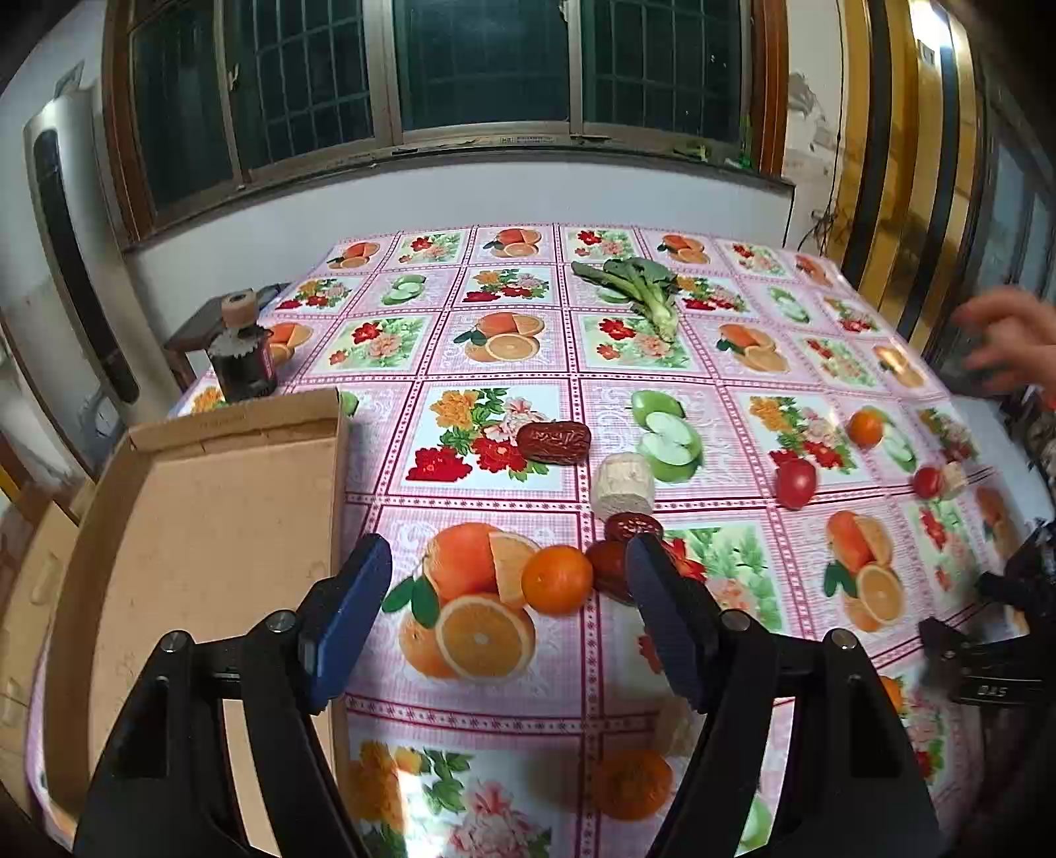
Input: Teleop here, how wide is the tangerine at (559, 576) so I can set the jaws?
Output: 3.2 cm
Input: Please compute the straight-line distance between the cardboard tray at (210, 525) and the tangerine at (559, 576).
Output: 22.2 cm
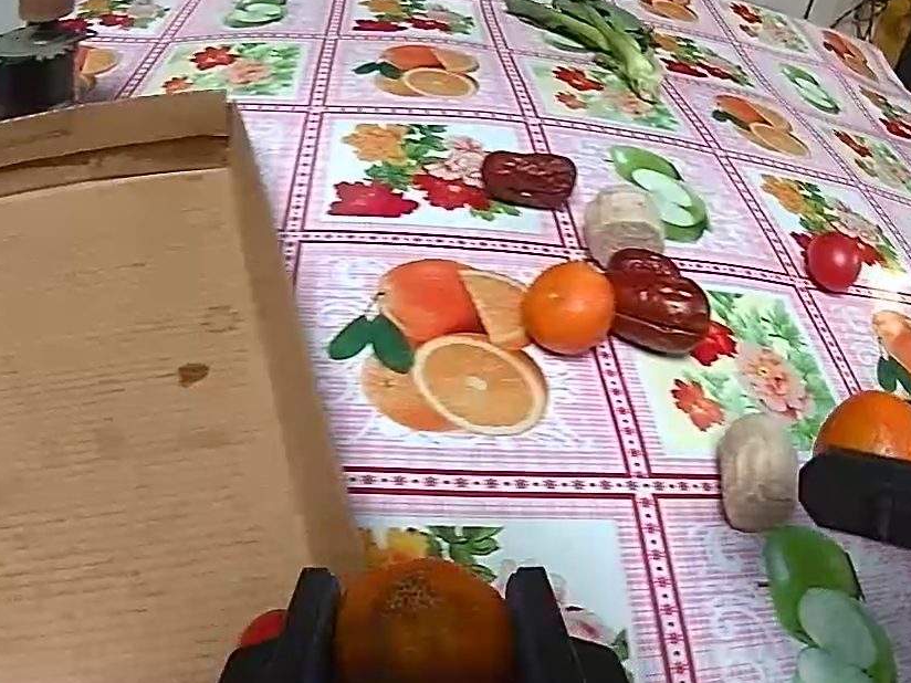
Input: Please compute the straight-line distance between the cardboard tray at (21, 439) and the tangerine at (567, 308).
Output: 19.0 cm
